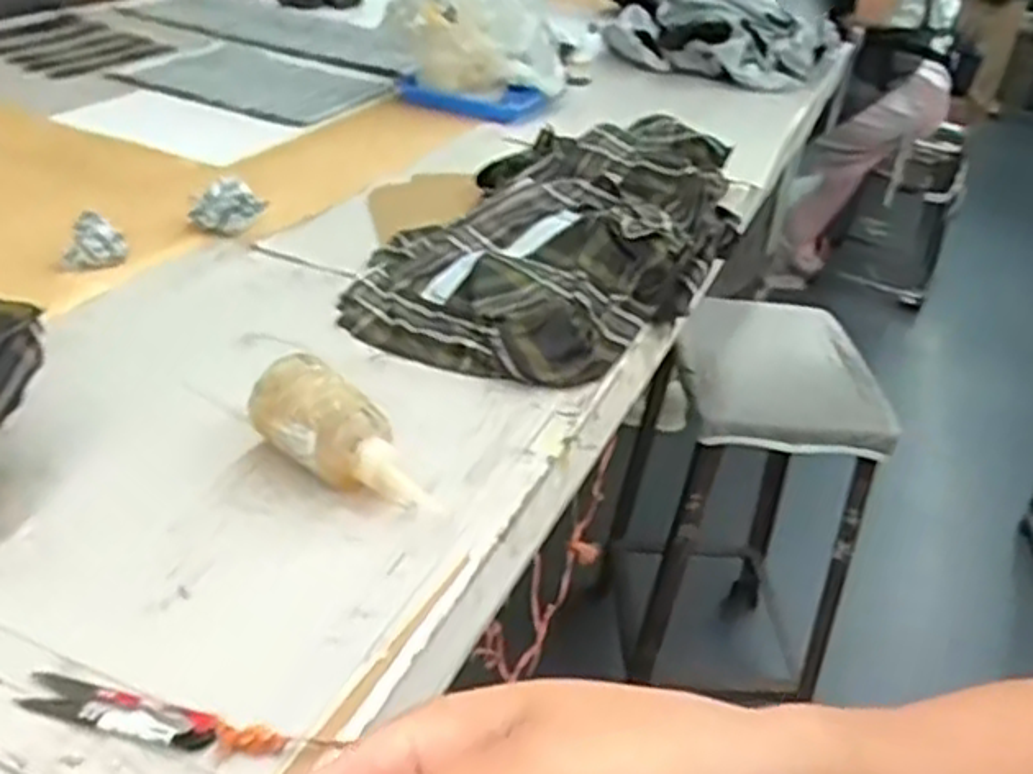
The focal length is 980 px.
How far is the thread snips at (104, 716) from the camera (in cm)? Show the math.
Edges: (39, 684), (215, 734)
True size ≈ 9.3 cm
Apparent size = √((215 - 39)² + (734 - 684)²) = 183 px
Depth = focal length · true size / apparent size = 980 · 9.3 / 183 = 49.8 cm
